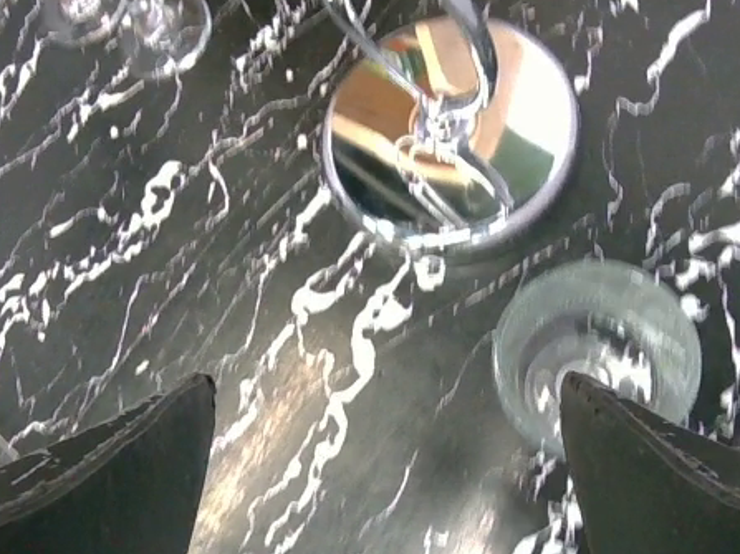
what is distance of pixel <307, 136> to the camera
Use mm.
Answer: Roughly 402 mm
Depth of pixel <540, 362> from the viewer (mm)?
Answer: Roughly 264 mm
What is the distance between the camera and pixel <514, 156> (mm)?
Answer: Roughly 344 mm
